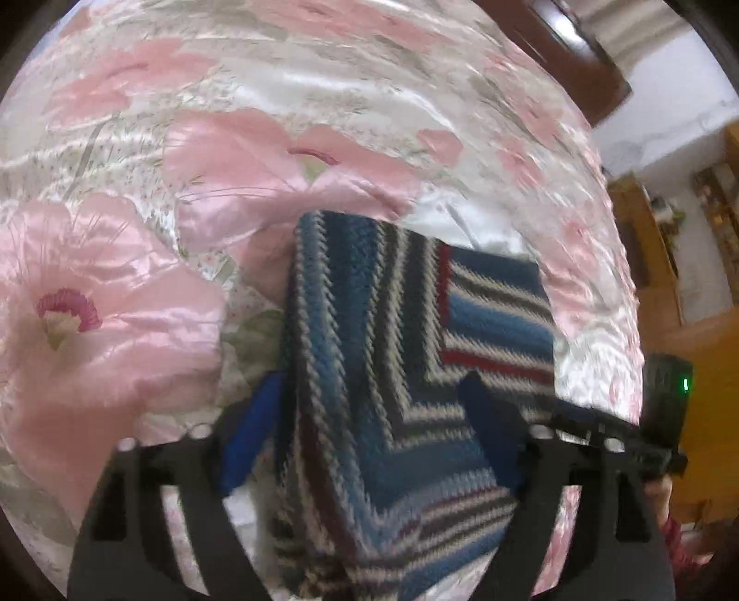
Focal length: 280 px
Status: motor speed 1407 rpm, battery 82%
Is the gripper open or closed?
The gripper is open.

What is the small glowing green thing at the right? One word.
Light

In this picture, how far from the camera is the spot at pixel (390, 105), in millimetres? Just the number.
274

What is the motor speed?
1407 rpm

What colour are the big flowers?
The big flowers are pink.

